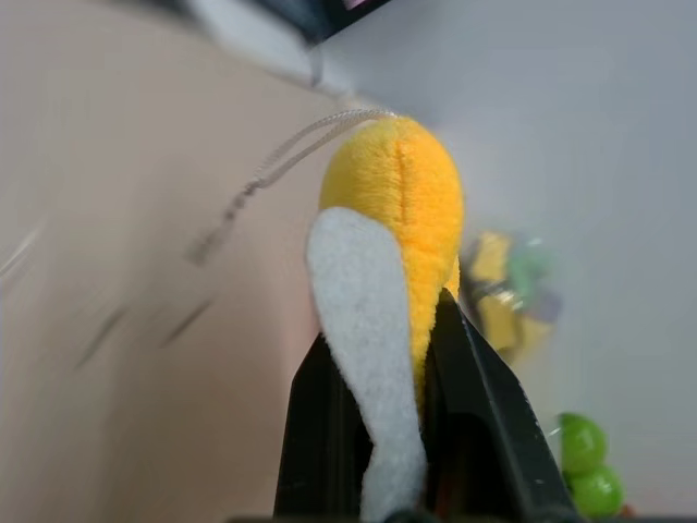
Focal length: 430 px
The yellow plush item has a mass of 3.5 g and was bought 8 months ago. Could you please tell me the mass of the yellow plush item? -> The yellow plush item has a mass of 3.5 g.
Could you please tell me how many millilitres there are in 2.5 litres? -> There are 2,500 millilitres in 2.5 litres.
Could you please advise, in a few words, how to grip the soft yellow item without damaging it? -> Gently, with a light squeeze.
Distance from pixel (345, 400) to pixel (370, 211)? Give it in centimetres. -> 3.2 cm
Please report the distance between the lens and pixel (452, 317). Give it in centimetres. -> 7.5 cm
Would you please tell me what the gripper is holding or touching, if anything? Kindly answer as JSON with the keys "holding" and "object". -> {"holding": true, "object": "yellow plush item with a light grey felt piece"}
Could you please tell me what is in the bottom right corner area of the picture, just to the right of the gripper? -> There are shiny, round green objects there, which look like beads or grapes.
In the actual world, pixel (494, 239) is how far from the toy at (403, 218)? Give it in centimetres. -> 43.5 cm
